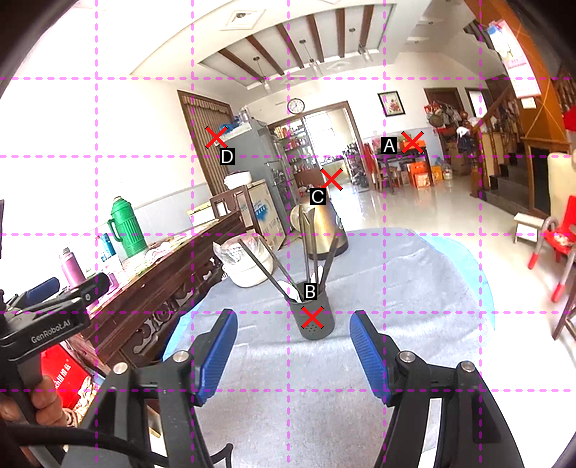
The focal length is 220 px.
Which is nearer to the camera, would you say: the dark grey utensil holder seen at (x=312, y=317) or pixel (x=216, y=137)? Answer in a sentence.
The dark grey utensil holder seen at (x=312, y=317) is closer to the camera.

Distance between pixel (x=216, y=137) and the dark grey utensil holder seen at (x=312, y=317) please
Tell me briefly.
Just about 11.0 feet.

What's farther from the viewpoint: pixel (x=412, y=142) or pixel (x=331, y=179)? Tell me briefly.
Probably pixel (x=331, y=179).

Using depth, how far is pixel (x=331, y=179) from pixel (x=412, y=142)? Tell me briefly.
6.9 feet or so.

